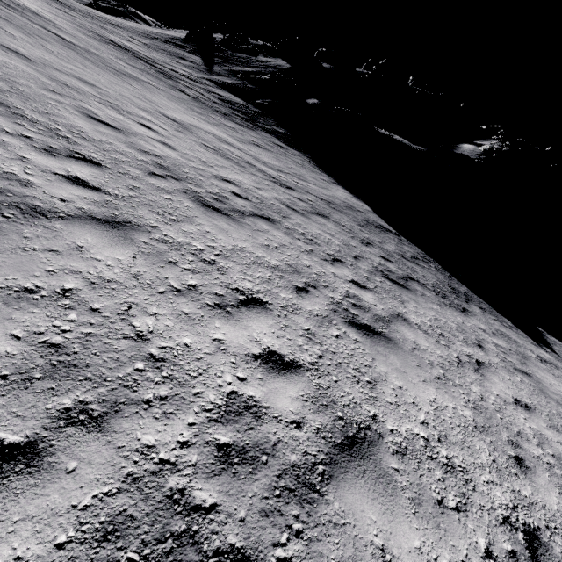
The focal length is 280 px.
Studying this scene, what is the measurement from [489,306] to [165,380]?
46.2ft

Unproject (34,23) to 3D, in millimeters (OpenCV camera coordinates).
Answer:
(-11484, -12017, 13102)

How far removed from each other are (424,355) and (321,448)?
3715 millimetres

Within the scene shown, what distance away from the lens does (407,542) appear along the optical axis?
235 cm

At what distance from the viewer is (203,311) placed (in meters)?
3.40

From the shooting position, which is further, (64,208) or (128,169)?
(128,169)

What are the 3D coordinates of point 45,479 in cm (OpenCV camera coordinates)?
(-134, 113, 160)

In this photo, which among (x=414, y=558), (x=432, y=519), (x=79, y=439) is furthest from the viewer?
(x=432, y=519)

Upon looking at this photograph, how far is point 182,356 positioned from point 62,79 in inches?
415

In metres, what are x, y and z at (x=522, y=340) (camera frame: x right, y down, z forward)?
(9.09, 2.23, 10.59)

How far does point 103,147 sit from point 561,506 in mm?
9769

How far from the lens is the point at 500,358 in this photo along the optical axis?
7.65m

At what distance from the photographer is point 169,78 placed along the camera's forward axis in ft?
64.4

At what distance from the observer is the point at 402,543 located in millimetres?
2316

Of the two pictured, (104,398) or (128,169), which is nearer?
(104,398)

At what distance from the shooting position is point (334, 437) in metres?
2.84

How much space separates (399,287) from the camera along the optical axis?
8.45 meters

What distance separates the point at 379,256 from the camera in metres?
10.3

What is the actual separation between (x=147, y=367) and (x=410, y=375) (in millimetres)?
3997

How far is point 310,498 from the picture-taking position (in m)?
2.25

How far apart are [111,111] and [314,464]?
34.0 feet

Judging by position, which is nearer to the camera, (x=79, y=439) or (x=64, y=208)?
(x=79, y=439)

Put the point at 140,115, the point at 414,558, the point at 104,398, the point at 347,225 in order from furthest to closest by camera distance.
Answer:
the point at 347,225, the point at 140,115, the point at 414,558, the point at 104,398
